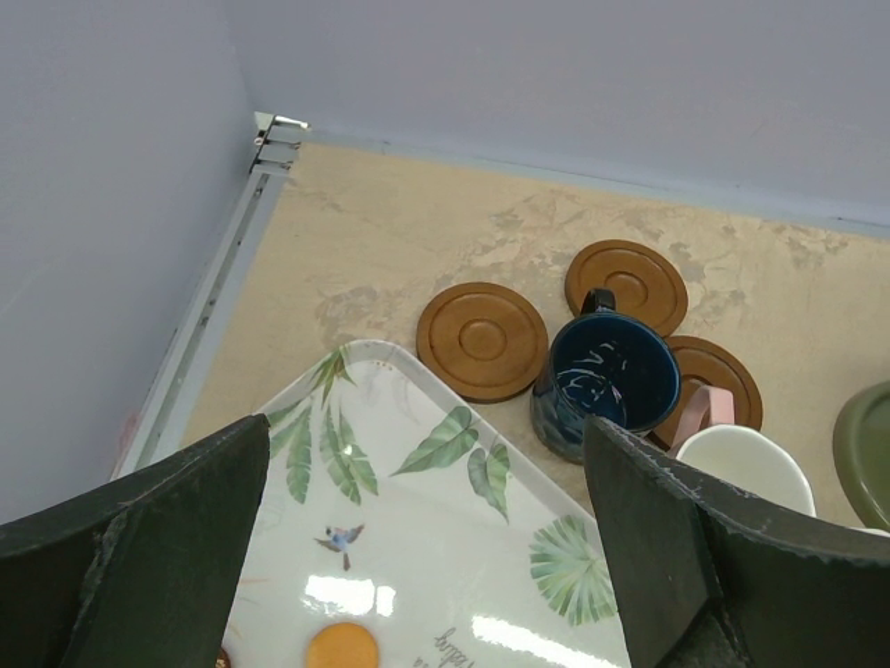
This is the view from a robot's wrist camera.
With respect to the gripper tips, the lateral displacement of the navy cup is 0.127 m right.
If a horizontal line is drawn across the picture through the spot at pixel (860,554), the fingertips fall above it.
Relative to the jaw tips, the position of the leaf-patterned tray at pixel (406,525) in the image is lower.
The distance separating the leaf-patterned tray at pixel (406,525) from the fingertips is 0.252 m.
